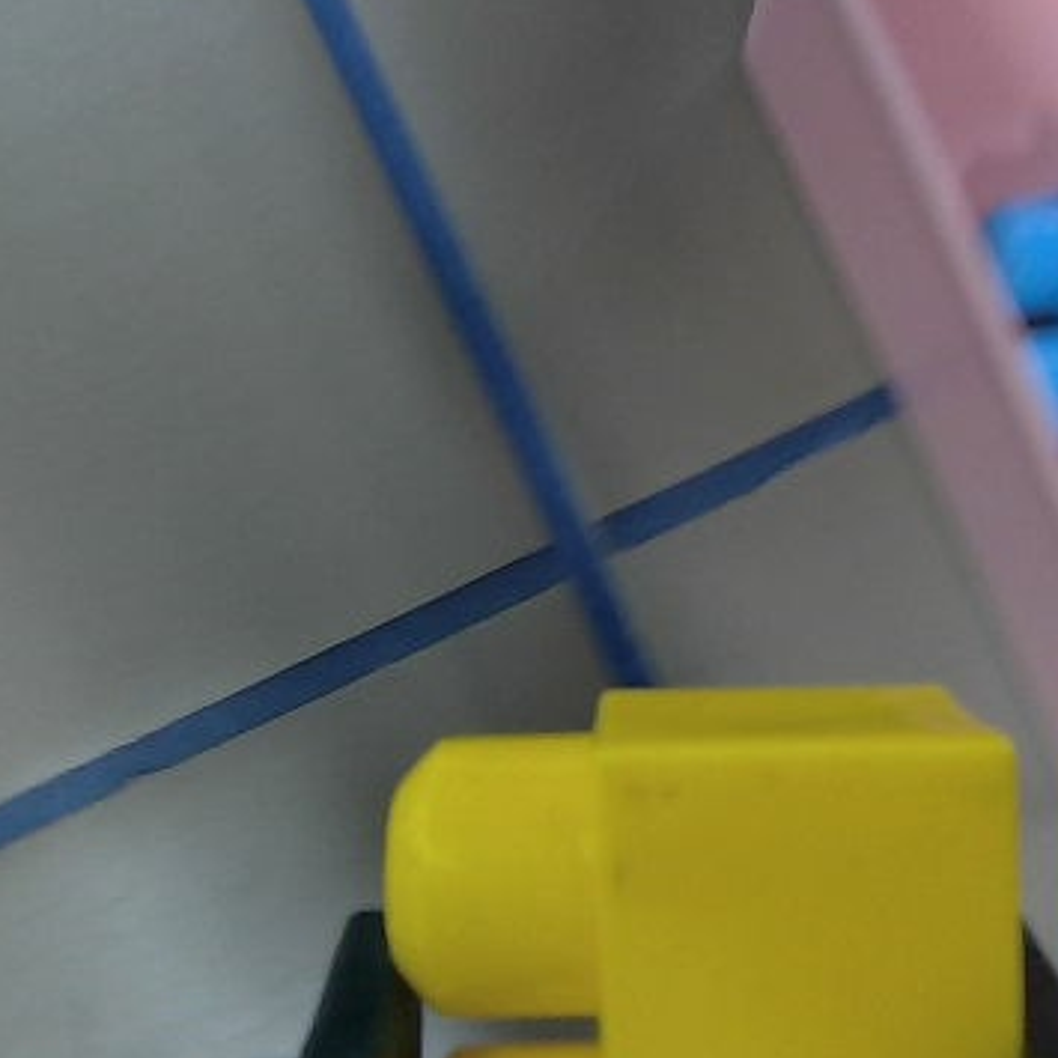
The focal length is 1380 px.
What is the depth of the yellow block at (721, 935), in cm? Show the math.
Actual span ~ 6.1 cm
Endpoints: (391, 935), (1017, 935)
Apparent span = 1017 - 391 = 626 px
Depth = focal length * actual span / apparent span = 1380 * 6.1 / 626 = 13.4 cm
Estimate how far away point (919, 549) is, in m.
0.357
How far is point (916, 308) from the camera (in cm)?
31.9
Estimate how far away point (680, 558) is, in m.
0.354
